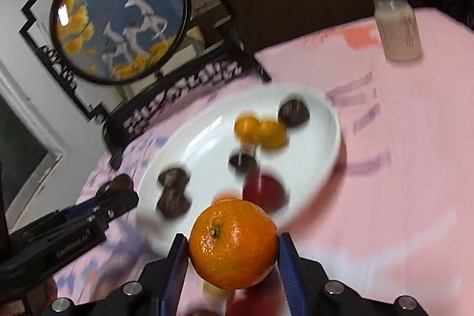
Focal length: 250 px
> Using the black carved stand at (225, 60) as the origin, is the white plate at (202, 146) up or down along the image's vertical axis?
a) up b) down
b) down
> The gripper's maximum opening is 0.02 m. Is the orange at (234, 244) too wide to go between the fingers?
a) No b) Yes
b) Yes
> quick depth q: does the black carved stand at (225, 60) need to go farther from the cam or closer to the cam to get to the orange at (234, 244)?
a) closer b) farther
a) closer
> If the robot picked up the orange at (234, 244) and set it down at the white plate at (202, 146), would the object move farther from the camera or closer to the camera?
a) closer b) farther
b) farther
